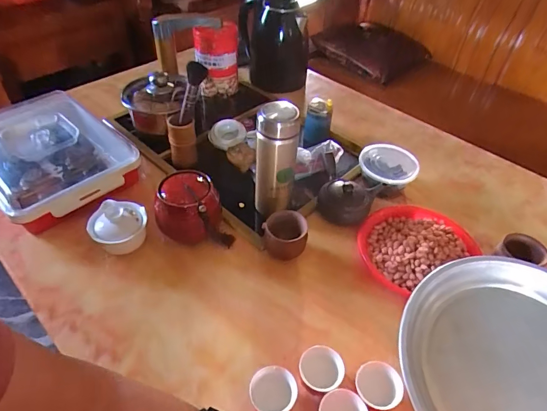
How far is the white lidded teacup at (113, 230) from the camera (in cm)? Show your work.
Opposite edges: (86, 226), (146, 226)
True size ≈ 9.6 cm
Size in pixels = 146 − 86 = 60 px
Focal length ≈ 380 px
Depth = focal length × true size / size in pixels = 380 × 9.6 / 60 = 60.8 cm
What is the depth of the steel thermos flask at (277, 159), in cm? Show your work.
Opposite edges: (279, 99), (277, 211)
True size ≈ 18.7 cm
Size in pixels = √((279 − 277)² + (211 − 99)²) = 112 px
Depth = focal length × true size / size in pixels = 380 × 18.7 / 112 = 63.4 cm
